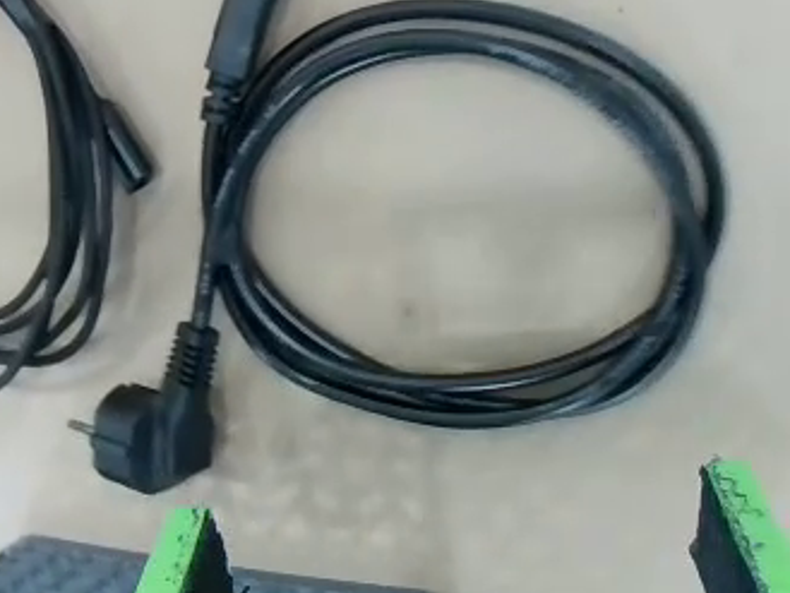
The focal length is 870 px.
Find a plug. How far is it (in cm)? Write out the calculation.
Location: (152, 435)
Edges: (143, 386), (211, 461)
Size in pixels = √((211 − 143)² + (461 − 386)²) = 101 px
Actual size ≈ 3.5 cm
Depth = focal length × actual size ÷ size in pixels = 870 × 3.5 ÷ 101 = 30.1 cm
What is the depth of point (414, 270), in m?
0.282
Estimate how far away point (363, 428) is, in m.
0.293
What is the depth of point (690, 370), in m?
0.272
